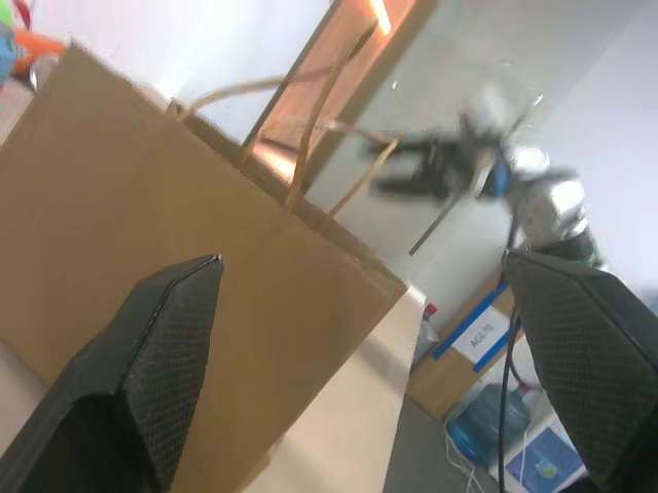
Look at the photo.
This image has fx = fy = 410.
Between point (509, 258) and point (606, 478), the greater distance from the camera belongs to point (509, 258).
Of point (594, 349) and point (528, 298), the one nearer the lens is point (594, 349).
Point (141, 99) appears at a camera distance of 19.7 centimeters.
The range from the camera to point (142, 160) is 19.6 centimeters.
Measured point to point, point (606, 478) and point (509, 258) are 5.1 centimeters apart.
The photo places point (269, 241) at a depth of 17.9 centimeters.
